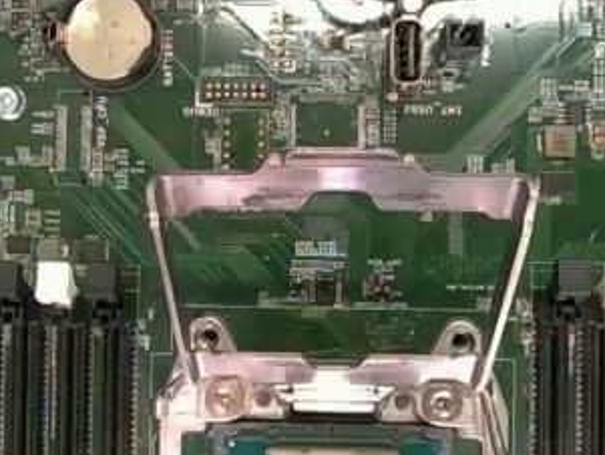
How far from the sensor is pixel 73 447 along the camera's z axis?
17.4 cm

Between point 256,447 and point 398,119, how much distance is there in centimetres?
7.9

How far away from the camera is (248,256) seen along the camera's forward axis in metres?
0.179

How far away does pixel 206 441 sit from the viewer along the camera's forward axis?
0.574ft

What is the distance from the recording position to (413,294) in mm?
178

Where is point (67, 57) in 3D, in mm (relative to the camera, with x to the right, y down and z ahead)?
(-52, -38, 176)

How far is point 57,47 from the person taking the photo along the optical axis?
174mm

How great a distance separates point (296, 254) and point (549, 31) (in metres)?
0.076

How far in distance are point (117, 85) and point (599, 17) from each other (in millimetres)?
109

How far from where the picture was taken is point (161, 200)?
0.130 metres

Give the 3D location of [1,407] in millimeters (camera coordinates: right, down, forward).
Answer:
(-67, 40, 175)

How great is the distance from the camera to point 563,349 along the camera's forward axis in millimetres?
174

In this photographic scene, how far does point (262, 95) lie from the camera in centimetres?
18.0

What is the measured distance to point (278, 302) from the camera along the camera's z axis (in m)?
0.178

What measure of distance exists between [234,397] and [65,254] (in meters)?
0.050

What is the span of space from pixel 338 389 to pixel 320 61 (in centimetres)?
7.3

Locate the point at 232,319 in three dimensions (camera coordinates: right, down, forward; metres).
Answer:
(-0.016, 0.020, 0.178)
